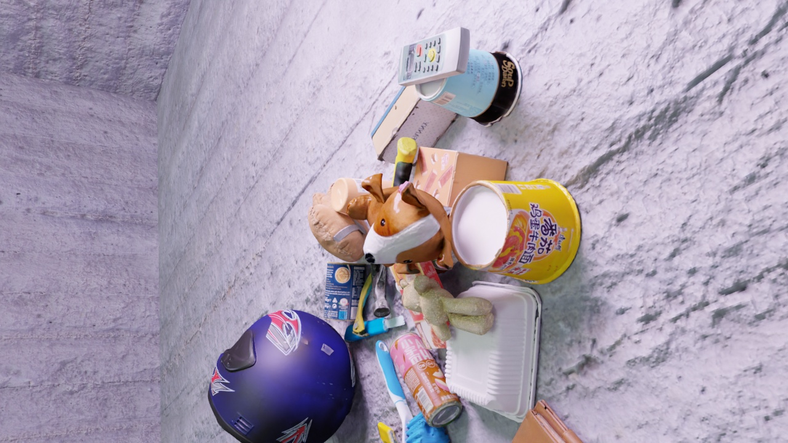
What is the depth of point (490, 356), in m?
0.726
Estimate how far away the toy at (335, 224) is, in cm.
106.5
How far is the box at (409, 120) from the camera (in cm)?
91.5
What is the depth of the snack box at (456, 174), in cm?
80.9
